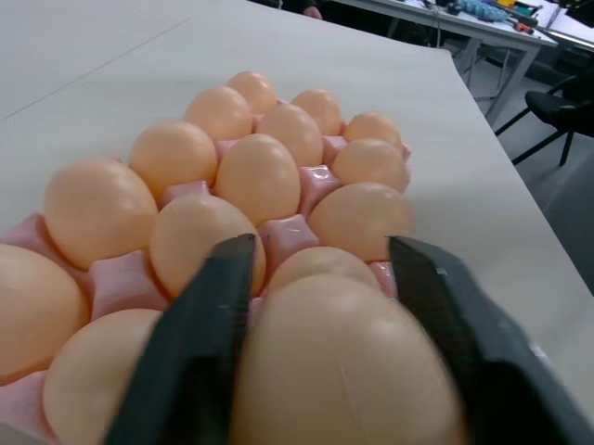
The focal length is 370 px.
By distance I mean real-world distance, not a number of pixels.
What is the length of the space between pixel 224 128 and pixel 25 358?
0.12 meters

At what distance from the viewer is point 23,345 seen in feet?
0.32

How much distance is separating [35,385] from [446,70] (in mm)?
626

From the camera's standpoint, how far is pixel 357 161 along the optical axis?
0.559ft

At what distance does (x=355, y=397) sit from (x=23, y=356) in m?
0.09

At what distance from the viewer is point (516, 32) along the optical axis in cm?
117.0

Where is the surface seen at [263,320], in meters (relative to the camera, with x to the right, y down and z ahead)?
(-0.006, 0.019, 0.072)

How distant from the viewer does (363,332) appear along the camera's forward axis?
0.06m

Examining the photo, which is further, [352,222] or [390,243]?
[352,222]

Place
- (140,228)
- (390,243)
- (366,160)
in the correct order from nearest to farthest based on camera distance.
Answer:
(390,243) < (140,228) < (366,160)

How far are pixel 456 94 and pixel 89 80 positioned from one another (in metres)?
0.42

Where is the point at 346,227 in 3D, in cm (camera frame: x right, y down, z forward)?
(2.1, 0.1, 14.9)

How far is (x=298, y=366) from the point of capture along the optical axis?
0.06m

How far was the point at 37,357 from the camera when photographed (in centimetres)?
10.0

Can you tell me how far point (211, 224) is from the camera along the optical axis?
0.13 metres

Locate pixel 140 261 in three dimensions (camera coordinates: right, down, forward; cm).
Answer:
(-5.4, 1.3, 12.8)

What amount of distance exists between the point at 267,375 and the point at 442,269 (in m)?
0.04

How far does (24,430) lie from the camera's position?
0.299ft

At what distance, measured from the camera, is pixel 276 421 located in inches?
2.40

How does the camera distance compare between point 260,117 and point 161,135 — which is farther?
point 260,117

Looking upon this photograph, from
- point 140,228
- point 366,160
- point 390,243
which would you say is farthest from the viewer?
point 366,160

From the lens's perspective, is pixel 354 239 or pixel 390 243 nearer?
pixel 390 243

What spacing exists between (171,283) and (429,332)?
0.08 metres
